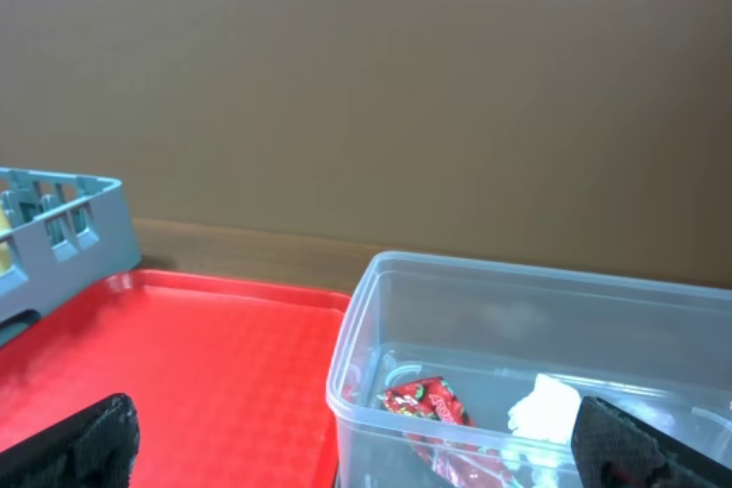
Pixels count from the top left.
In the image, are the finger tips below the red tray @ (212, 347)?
Yep
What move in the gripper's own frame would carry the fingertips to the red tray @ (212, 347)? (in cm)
13.2 left, 17.9 down, 26.4 forward
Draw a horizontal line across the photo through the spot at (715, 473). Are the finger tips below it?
Nope
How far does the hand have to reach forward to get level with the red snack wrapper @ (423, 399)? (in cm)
19.3
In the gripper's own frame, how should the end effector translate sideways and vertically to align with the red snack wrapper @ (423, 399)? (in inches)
2.0 right, 6.8 down
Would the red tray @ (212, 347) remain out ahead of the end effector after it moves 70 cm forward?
Nope
